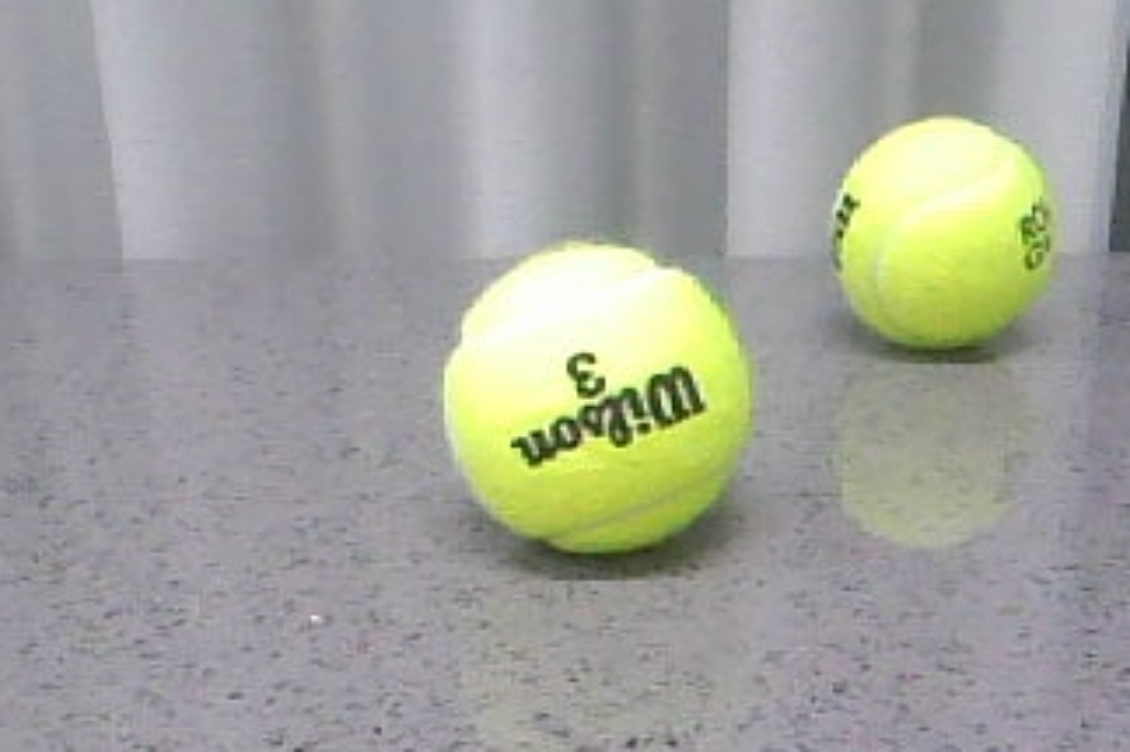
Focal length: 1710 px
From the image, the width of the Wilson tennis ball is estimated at 6.9 centimeters.
